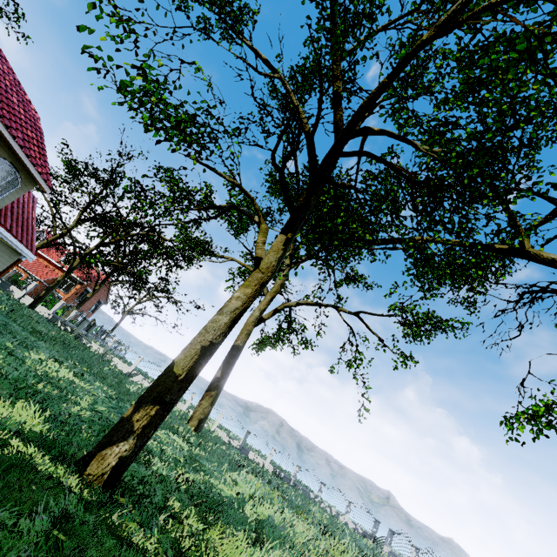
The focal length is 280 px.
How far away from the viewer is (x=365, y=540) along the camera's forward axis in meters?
25.5

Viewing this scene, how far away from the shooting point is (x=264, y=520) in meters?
9.28

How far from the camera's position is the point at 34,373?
888cm

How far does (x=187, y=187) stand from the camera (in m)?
17.7

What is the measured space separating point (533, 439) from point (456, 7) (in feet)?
45.9

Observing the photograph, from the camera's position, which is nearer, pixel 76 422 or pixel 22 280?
pixel 76 422

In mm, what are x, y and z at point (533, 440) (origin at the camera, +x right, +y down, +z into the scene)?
(9616, 6110, 10484)

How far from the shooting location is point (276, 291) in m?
24.4

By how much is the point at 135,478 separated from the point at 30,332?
46.5 ft

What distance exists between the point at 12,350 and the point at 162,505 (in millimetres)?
8268

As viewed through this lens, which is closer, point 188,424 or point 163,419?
point 163,419

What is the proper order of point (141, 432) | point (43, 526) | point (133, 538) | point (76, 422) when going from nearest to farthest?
point (43, 526)
point (133, 538)
point (141, 432)
point (76, 422)

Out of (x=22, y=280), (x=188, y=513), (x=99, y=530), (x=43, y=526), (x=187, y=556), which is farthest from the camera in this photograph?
(x=22, y=280)

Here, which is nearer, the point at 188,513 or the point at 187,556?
the point at 187,556

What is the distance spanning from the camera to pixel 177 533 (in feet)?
17.1

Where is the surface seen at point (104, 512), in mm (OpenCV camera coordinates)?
(-2832, 3792, 4520)

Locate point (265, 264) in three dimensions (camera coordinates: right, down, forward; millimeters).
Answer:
(-410, -437, 8469)

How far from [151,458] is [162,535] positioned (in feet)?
12.9

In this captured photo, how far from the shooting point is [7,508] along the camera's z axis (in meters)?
3.05

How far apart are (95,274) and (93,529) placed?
49683mm

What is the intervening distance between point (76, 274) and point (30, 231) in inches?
1070

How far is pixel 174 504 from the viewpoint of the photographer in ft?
21.0

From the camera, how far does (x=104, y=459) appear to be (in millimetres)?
5219
